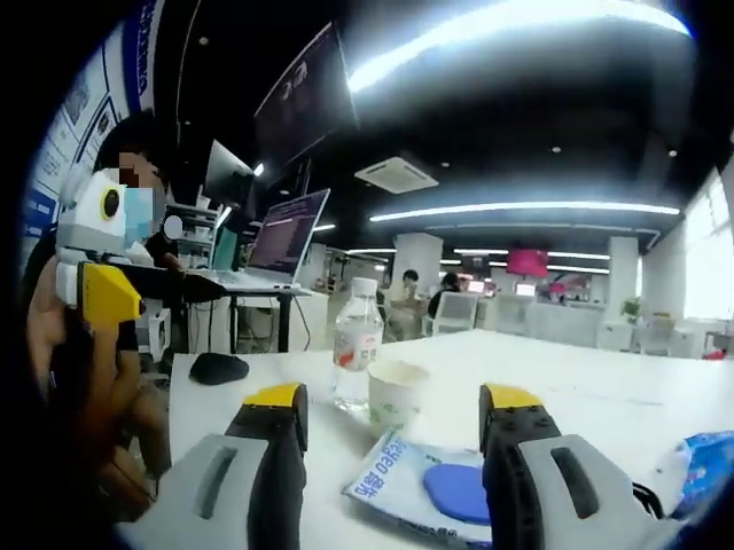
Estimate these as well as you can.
| depth at pixel [240, 369] | 30.2 cm. |
| distance between pixel [427, 165] and pixel [360, 249] | 264.9 cm. |
| pixel [360, 249] distance to camera | 539.0 cm. |
| range pixel [514, 356] to pixel [280, 133] | 102.6 cm. |
| pixel [514, 356] depth value | 63.9 cm. |
| estimated depth of pixel [500, 299] | 231.4 cm. |
| d(pixel [372, 339], pixel [500, 299]) | 233.2 cm. |
